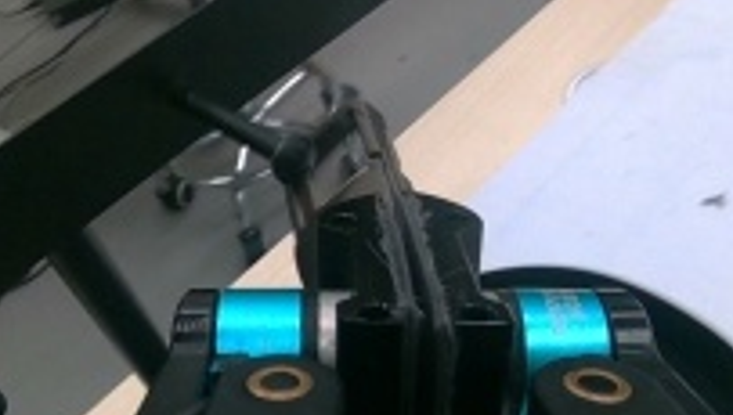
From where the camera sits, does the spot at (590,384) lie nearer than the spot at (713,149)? Yes
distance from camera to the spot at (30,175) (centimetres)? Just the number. 14
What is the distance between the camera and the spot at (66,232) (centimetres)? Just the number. 15
